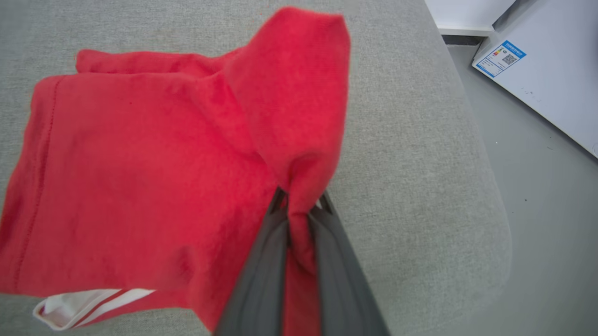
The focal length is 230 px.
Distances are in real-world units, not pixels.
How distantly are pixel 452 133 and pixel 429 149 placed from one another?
3.4cm

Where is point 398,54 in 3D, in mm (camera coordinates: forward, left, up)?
(245, -108, 121)

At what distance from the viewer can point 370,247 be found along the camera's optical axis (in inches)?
7.28

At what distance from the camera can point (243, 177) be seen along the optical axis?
143 mm

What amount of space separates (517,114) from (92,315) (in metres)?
1.131

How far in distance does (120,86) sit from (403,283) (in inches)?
9.95

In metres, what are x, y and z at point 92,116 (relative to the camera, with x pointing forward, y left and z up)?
(0.143, 0.134, 0.032)

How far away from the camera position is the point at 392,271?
0.598 ft

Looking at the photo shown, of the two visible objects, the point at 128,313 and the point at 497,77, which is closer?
the point at 128,313

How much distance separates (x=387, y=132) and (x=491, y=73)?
85.6 cm

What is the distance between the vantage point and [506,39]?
66.7cm

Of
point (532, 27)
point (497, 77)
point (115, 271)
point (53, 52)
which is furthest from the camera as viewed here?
point (497, 77)

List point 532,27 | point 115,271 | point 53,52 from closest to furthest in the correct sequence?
point 115,271 → point 53,52 → point 532,27

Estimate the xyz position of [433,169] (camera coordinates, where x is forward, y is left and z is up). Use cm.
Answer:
(21.2, -12.7, -0.3)

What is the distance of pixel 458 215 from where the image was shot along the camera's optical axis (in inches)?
7.99

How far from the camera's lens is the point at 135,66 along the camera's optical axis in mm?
158

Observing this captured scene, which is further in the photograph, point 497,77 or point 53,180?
point 497,77

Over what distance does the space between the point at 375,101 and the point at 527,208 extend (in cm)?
73.5

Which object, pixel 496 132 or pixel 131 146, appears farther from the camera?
pixel 496 132

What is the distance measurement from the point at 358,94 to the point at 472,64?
85.5 cm

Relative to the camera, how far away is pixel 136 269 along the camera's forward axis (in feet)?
0.433

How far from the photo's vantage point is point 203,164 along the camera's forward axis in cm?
14.4

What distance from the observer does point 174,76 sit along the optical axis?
0.485 ft
